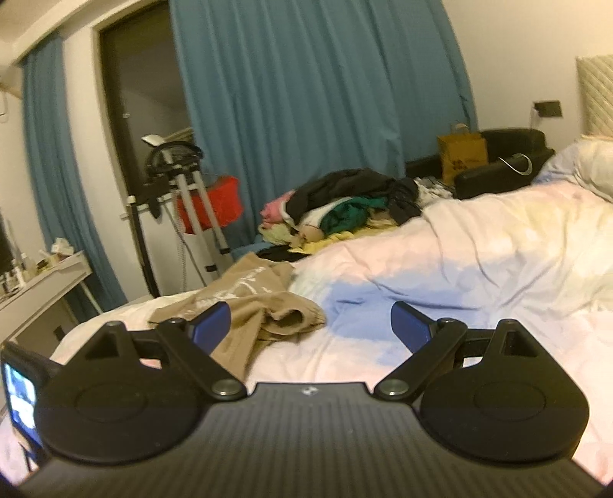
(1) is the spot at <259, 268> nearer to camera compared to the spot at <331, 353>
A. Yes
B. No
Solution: B
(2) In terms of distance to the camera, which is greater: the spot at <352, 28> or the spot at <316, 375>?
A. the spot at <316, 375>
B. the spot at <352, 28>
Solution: B
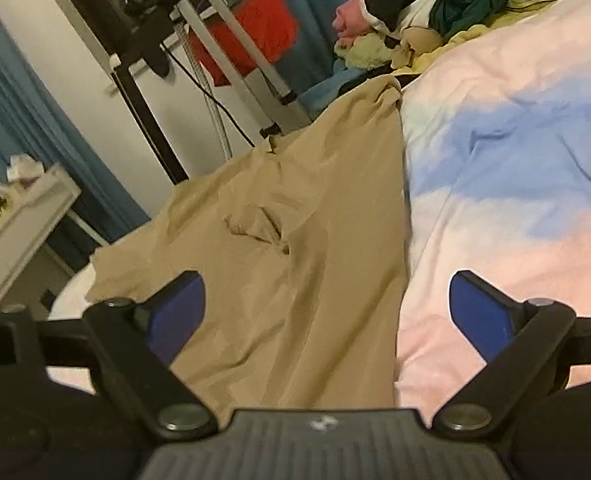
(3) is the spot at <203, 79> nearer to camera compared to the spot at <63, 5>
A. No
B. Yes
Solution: B
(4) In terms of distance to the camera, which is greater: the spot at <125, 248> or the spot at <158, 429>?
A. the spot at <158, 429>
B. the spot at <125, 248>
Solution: B
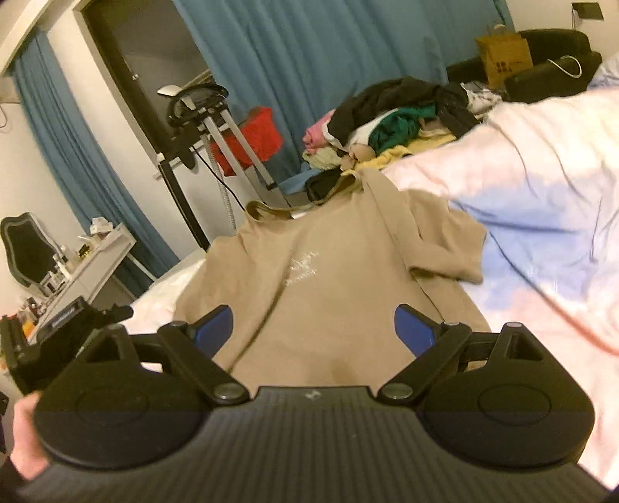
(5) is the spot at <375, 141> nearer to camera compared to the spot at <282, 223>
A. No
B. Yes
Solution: A
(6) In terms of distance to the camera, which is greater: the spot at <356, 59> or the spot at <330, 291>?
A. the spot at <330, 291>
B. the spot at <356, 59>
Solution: B
